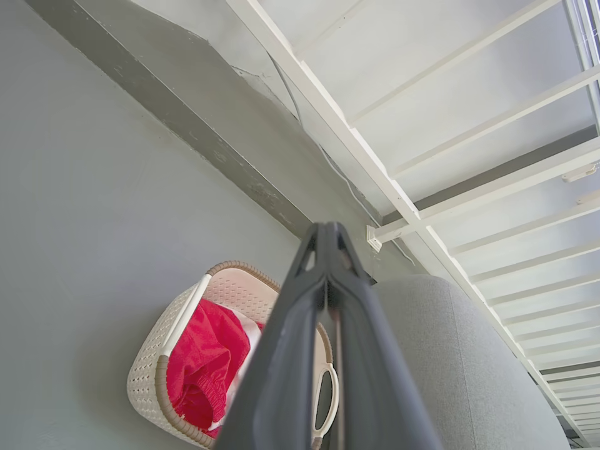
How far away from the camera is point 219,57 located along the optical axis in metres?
0.76

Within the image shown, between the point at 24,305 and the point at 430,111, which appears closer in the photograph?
the point at 24,305

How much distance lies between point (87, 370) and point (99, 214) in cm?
22.5

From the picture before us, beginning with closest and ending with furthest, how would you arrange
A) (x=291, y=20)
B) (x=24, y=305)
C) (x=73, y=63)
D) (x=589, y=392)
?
(x=24, y=305) < (x=73, y=63) < (x=291, y=20) < (x=589, y=392)

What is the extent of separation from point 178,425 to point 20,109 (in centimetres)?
49.5

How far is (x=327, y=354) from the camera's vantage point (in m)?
0.55

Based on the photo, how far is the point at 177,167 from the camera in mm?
630

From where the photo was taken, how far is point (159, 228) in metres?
0.55

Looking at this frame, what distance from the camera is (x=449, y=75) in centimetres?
84.8

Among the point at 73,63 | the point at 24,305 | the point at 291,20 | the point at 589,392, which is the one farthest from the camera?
the point at 589,392

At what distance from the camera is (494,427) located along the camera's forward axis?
1.596 feet

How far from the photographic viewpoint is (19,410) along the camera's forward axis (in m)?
0.34

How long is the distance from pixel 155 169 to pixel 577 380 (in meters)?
2.02

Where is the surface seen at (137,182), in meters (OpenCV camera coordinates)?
(-0.290, -0.076, 0.554)

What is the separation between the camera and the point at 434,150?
30.17 inches

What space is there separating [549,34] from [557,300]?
39.34 inches

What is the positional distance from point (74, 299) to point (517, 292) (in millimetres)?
1377

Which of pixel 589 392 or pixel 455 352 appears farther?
pixel 589 392

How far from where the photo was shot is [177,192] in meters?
0.61

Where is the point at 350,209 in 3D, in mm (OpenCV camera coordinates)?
(166, -51, 993)

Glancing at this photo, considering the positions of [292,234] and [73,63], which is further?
[292,234]

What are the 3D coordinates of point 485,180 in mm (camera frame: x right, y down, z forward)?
(666, -159, 1059)

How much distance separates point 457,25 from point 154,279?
3.037 feet
